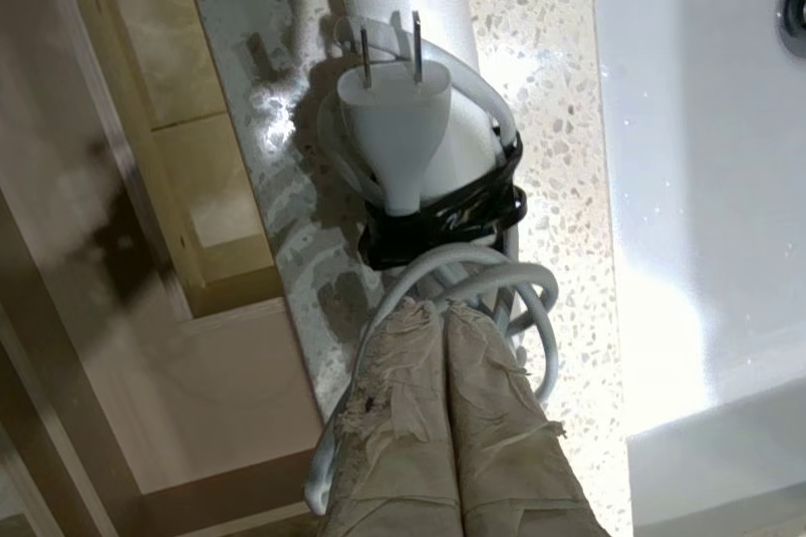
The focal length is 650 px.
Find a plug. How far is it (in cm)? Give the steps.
Position in the image: (396, 96)
Edges: (352, 138), (451, 91)
Apparent span = √((451 - 352)² + (138 - 91)²) = 110 px
True span ≈ 3.0 cm
Depth = focal length · true span / apparent span = 650 · 3.0 / 110 = 17.7 cm
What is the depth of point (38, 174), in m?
0.679
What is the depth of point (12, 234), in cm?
68.7
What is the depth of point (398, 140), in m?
0.180
